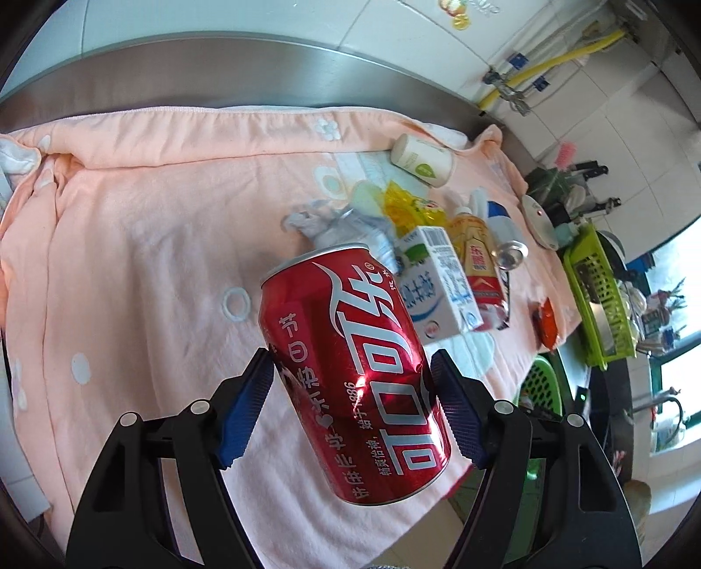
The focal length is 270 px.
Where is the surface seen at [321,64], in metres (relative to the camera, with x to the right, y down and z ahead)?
(-0.039, -0.278, 0.261)

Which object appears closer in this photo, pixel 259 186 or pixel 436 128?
pixel 259 186

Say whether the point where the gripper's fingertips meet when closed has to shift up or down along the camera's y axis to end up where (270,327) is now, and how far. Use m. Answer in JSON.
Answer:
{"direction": "up", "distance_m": 0.018}

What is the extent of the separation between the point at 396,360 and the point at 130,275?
0.202 metres

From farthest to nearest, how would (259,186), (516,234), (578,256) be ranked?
(578,256) > (516,234) > (259,186)

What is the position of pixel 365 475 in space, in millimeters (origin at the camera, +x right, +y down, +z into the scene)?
(5, 71, 81)

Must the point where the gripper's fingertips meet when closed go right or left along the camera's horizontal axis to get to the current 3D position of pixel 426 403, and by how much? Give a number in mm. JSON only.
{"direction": "right", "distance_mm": 29}

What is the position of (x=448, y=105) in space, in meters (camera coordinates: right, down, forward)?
(0.201, -0.373, 0.453)

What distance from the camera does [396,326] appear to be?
0.099 meters

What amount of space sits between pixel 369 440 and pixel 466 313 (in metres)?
0.180

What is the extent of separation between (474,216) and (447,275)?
0.140 meters

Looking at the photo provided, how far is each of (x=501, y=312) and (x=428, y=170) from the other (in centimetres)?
23.4

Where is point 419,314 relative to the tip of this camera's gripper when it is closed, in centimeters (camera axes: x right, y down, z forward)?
(6.6, -0.4, 12.6)

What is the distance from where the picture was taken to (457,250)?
30.3cm

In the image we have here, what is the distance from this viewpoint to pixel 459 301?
0.234 meters

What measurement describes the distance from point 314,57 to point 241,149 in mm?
154

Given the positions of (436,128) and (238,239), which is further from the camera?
(436,128)

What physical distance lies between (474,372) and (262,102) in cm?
43.4

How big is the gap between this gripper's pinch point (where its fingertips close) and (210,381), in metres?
0.113

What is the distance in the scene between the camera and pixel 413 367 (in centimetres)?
9.7

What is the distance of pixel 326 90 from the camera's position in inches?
12.10

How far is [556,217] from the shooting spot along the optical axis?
686 mm

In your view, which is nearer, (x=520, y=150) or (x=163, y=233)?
(x=163, y=233)

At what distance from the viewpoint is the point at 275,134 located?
0.269 meters

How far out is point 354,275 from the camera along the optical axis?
0.324 feet

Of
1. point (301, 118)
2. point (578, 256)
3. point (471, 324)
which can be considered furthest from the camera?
point (578, 256)

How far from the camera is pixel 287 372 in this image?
96 millimetres
